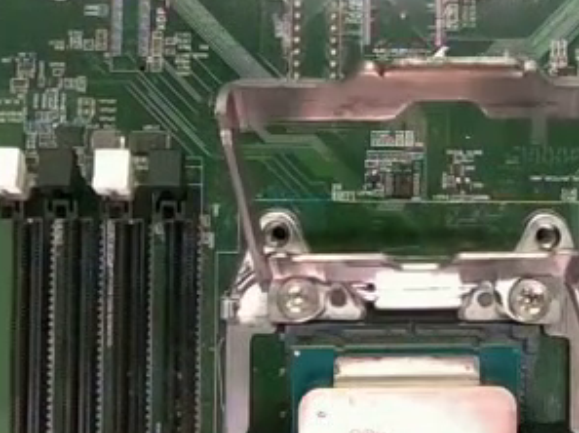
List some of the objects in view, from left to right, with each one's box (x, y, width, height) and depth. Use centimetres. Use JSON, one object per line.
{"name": "metal screw", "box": [277, 279, 43, 43], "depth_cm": 15.4}
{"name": "metal screw", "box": [509, 279, 43, 43], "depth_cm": 15.6}

